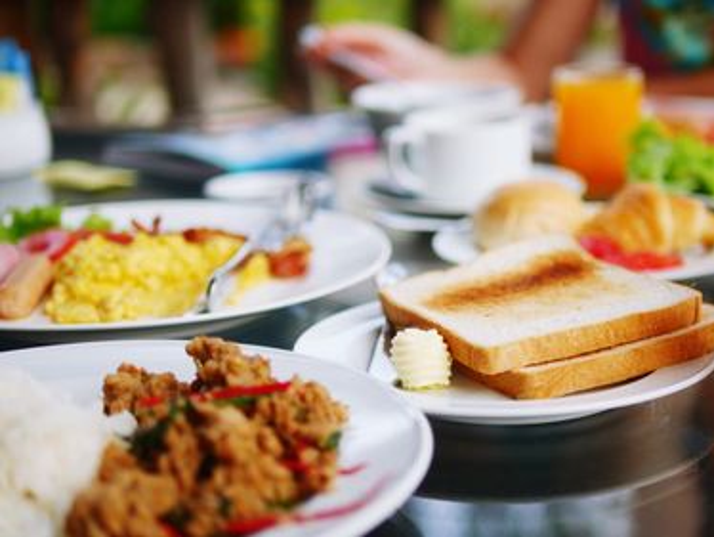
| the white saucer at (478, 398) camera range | 29.3 inches |
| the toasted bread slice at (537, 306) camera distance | 31.6 inches |
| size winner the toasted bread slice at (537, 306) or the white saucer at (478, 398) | the white saucer |
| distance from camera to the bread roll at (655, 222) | 38.9 inches |
